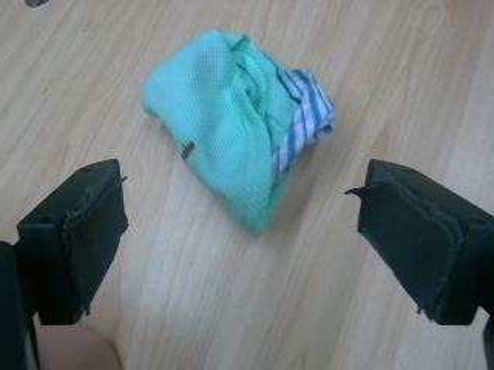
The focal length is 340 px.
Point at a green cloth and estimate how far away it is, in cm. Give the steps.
Position in the image: (216, 96)
Opposite edges: (190, 166), (280, 83)
Size in pixels = sqrt((280 - 190)**2 + (166 - 83)**2) = 122 px
Real size ~ 7.6 cm
Distance from the camera = focal length * real size / size in pixels = 340 * 7.6 / 122 = 21.2 cm
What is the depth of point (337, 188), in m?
0.21
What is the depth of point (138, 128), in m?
0.27
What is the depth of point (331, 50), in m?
0.25
